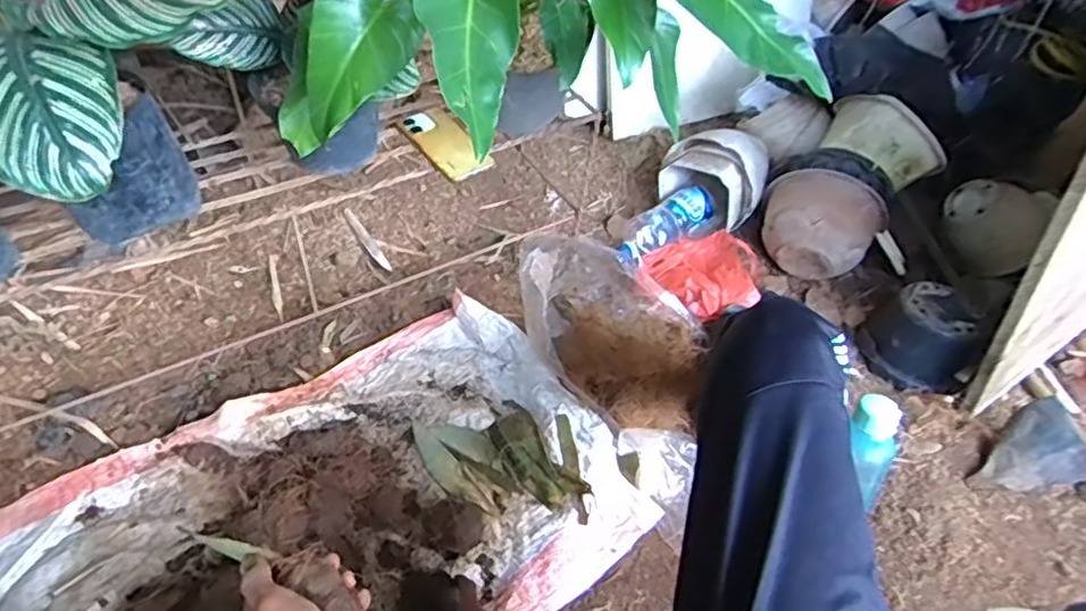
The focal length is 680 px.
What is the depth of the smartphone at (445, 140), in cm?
100.3
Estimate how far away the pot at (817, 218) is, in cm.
123.0
